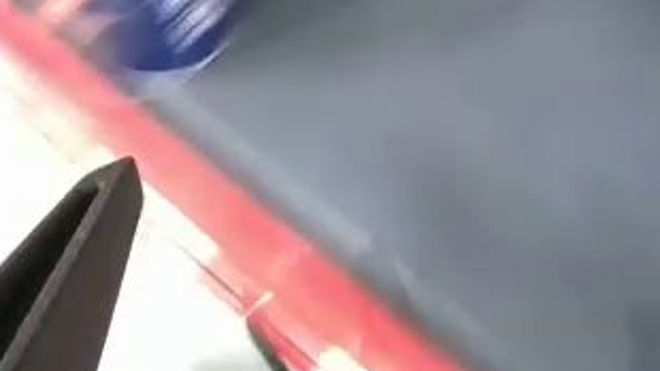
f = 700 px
Point (522, 276) appears at a camera distance of 0.20 m.
Between point (465, 340) and point (501, 94), the lens is nearest to point (465, 340).
For point (603, 355) versus point (188, 190), the deeper object is point (188, 190).
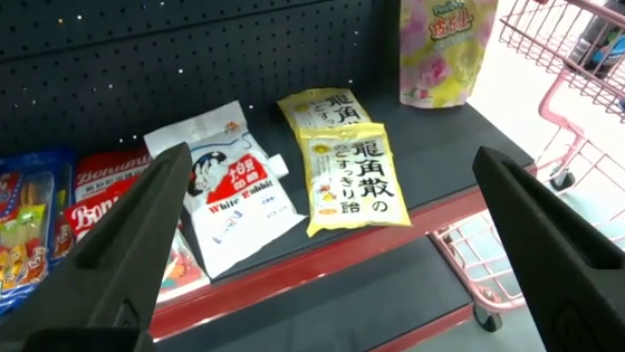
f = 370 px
Point (22, 108) appears at a camera distance of 0.48 m.
Between point (382, 332) and point (186, 297), the lens is nearest to point (186, 297).
For point (306, 32) versus point (265, 181), the deeper object is point (306, 32).
